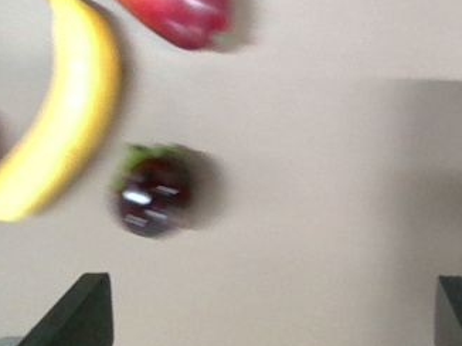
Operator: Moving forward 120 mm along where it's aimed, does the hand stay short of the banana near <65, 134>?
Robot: Yep.
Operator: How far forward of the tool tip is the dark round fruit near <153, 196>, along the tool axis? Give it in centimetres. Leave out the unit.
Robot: 20.3
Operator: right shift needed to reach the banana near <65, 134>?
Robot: Nope.
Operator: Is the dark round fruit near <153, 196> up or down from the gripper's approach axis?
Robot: down
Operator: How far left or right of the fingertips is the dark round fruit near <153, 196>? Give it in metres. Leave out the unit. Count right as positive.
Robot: -0.094
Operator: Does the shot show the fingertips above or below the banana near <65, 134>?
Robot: Below.
